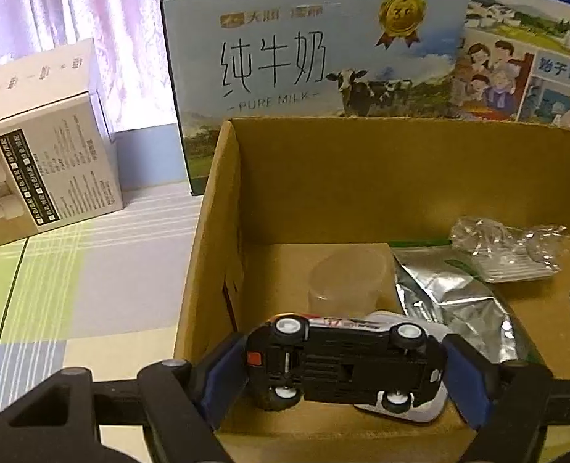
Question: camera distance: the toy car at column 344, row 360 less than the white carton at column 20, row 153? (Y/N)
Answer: Y

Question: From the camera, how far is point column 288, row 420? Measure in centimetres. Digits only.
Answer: 28.2

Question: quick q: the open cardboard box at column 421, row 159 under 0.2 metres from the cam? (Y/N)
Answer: N

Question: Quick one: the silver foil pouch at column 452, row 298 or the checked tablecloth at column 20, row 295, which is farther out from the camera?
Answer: checked tablecloth

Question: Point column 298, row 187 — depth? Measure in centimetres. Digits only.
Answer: 34.2

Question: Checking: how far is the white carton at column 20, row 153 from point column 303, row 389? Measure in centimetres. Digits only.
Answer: 32.9

